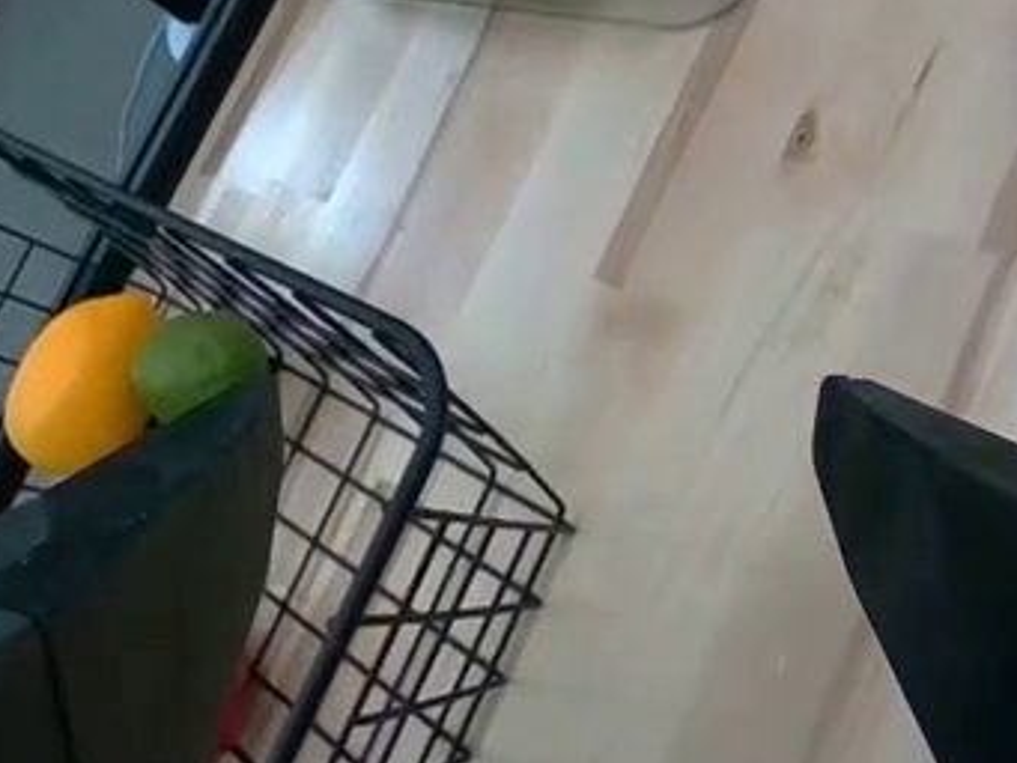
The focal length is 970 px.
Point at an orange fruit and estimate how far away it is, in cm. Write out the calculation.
Pixel: (76, 418)
Endpoints: (17, 375), (130, 388)
Size in the image = sqrt((130 - 17)^2 + (388 - 375)^2) = 114 px
True size: about 4.7 cm
Distance from the camera = focal length * true size / size in the image = 970 * 4.7 / 114 = 40.0 cm
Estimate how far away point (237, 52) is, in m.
0.471
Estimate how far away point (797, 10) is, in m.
0.326
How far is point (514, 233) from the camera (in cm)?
35.5
